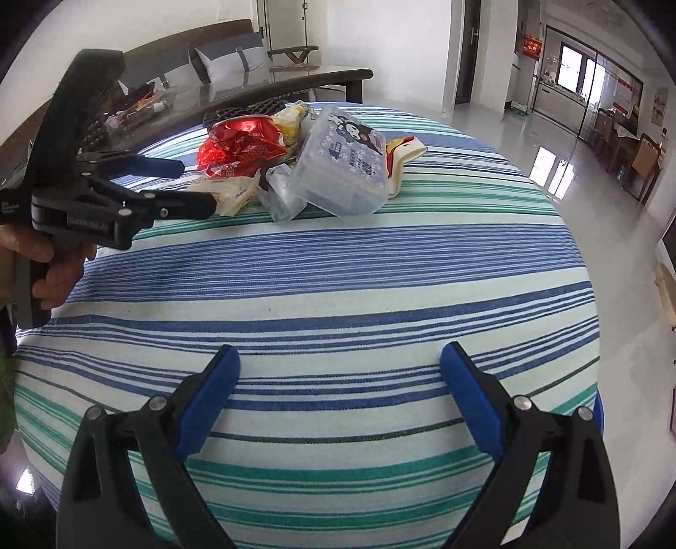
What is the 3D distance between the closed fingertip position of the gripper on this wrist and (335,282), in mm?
38

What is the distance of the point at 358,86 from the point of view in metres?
0.697

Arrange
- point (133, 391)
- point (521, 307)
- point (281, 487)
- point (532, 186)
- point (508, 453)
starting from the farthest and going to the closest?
point (532, 186)
point (521, 307)
point (133, 391)
point (281, 487)
point (508, 453)

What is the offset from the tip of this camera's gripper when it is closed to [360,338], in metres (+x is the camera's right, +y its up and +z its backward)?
(0.009, 0.009, 0.009)

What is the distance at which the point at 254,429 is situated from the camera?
92mm

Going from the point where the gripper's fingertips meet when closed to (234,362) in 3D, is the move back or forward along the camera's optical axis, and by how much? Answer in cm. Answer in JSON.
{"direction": "back", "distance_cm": 2.5}

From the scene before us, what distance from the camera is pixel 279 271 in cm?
14.8

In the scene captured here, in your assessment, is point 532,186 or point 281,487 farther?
point 532,186

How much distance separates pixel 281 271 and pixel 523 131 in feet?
10.879

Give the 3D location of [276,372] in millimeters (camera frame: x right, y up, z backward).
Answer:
(-28, -41, -109)

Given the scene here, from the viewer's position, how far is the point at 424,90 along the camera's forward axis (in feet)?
6.012

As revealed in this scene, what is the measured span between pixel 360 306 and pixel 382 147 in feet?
0.409

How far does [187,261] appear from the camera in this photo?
6.09 inches

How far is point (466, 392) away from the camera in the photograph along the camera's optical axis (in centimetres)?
8.3

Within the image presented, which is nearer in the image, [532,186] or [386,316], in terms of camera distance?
[386,316]

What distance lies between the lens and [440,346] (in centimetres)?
11.6

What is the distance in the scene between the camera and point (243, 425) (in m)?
0.093

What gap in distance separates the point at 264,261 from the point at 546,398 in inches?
7.08

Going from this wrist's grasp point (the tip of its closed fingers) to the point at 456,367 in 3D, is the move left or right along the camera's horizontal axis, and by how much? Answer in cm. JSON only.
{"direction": "right", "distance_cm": 4.7}

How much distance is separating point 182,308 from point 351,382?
0.102 metres

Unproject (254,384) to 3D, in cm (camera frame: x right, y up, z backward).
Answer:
(-3.7, -4.6, -10.6)

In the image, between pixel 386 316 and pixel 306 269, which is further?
pixel 306 269

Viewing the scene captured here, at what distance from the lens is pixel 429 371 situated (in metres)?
0.108

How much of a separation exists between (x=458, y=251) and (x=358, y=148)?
9.5 cm

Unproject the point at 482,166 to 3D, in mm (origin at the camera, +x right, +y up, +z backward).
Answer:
(165, 132, -245)

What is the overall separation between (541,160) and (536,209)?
2.219 metres

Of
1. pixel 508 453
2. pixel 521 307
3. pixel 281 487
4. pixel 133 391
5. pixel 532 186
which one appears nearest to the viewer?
pixel 508 453
